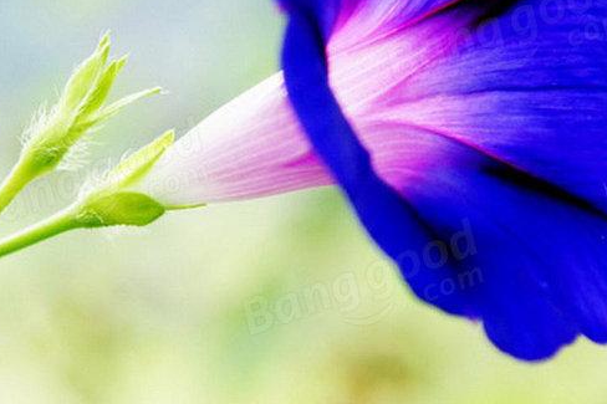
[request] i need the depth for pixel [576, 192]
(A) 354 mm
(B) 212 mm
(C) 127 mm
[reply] (B) 212 mm
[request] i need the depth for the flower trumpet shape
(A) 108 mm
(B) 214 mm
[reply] (B) 214 mm
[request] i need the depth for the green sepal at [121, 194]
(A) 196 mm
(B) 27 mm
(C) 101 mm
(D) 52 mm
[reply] (A) 196 mm
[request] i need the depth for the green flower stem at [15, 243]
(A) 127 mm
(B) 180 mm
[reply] (B) 180 mm
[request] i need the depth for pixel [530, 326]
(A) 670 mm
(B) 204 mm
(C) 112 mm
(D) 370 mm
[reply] (B) 204 mm
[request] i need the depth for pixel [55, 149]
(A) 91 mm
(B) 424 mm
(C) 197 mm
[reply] (C) 197 mm
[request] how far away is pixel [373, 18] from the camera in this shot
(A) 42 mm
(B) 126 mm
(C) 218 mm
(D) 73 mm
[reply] (C) 218 mm
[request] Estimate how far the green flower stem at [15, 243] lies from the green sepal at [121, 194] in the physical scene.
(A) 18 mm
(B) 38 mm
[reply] (A) 18 mm
